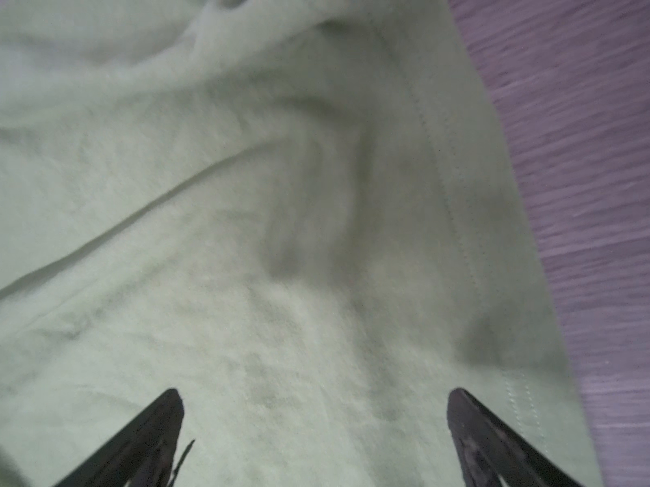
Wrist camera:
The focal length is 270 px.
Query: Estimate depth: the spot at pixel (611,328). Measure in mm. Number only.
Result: 96
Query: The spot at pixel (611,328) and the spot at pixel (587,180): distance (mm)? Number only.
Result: 50
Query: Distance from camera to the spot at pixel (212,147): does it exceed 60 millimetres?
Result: yes
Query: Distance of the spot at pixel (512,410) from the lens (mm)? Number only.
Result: 112
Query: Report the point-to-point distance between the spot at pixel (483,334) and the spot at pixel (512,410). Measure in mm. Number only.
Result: 33
